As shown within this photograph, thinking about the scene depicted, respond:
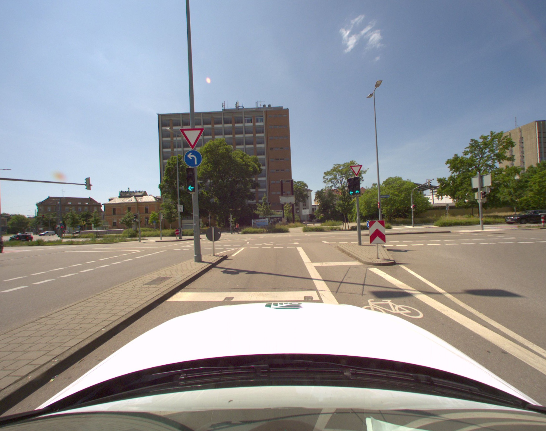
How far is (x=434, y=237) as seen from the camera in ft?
43.6

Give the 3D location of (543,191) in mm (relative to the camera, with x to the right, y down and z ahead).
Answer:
(47271, -4092, 37647)

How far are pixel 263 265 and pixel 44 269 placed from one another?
8.91m

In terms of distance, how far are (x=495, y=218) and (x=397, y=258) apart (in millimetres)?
41469

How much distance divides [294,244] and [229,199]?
36182mm

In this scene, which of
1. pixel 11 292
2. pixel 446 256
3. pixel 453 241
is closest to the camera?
pixel 11 292

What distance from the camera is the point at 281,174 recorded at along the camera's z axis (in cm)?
7364

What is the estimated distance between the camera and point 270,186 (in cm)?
7359

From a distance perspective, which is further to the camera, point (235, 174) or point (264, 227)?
point (235, 174)

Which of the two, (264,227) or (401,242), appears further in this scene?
(264,227)

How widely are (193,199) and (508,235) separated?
42339 millimetres

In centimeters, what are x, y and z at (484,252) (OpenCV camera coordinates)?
(765, 133, 783)

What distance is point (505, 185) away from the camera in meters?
35.4

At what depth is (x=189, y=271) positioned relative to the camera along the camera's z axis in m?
6.27

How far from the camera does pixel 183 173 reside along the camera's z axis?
172 feet

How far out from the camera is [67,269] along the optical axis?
876cm

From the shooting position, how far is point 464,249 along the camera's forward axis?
8.76m

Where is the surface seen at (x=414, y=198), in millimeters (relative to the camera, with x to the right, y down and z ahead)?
(21483, -2605, 33371)

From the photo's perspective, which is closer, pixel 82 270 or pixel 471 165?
pixel 82 270

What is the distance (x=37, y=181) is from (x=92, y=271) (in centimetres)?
1595

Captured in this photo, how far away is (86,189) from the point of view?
21.3 metres

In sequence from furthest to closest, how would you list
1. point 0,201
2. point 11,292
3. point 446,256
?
1. point 0,201
2. point 446,256
3. point 11,292

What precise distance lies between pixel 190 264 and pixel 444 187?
48070mm
